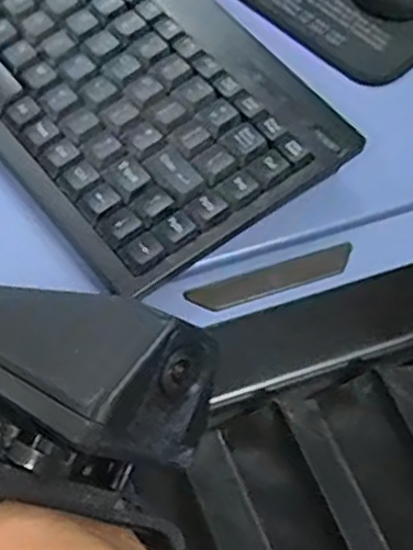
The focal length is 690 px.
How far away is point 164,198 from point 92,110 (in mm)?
64

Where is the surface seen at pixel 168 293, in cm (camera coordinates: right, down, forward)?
(-1.9, 1.0, 33.5)

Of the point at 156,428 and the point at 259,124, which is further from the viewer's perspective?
the point at 259,124

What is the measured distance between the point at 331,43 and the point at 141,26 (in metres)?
0.111

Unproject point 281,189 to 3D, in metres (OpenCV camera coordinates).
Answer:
(0.034, -0.039, 0.353)

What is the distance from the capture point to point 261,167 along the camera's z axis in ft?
1.145

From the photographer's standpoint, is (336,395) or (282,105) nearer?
(336,395)

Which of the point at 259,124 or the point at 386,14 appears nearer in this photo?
the point at 259,124

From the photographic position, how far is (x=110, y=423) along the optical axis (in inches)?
4.49

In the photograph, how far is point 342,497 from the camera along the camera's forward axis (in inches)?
12.18

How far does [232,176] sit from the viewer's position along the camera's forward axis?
0.346 meters

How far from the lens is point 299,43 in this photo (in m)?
0.425

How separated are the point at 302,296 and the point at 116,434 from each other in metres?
0.240

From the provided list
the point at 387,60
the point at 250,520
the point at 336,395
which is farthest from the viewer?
the point at 387,60

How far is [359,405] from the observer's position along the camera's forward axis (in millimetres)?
326

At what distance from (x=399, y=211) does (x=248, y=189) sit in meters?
0.084

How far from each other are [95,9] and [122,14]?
0.62 inches

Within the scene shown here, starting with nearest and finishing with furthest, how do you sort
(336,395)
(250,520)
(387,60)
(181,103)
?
(250,520)
(336,395)
(181,103)
(387,60)

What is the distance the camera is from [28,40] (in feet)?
1.251

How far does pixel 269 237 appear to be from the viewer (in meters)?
0.358

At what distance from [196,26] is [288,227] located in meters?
0.120

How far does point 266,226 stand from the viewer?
360 mm

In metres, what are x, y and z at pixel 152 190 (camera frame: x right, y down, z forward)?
(-0.027, -0.039, 0.340)
